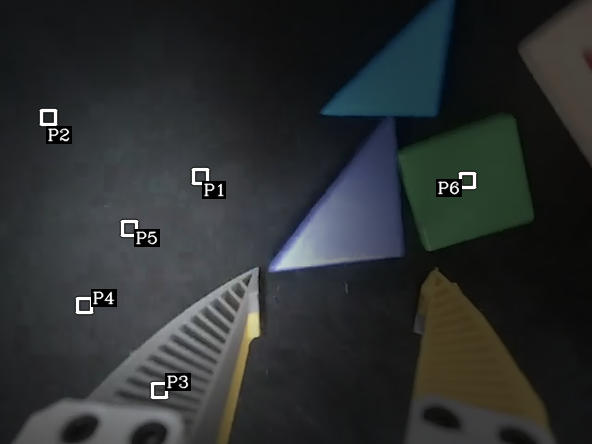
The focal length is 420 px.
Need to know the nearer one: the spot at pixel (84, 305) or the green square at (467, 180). the green square at (467, 180)
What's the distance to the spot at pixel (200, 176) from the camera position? 0.148 m
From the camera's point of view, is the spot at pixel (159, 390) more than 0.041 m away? yes
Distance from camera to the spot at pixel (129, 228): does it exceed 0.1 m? yes
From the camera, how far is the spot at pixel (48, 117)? 0.147 m
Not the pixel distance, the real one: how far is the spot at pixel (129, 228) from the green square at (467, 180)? 0.119 m
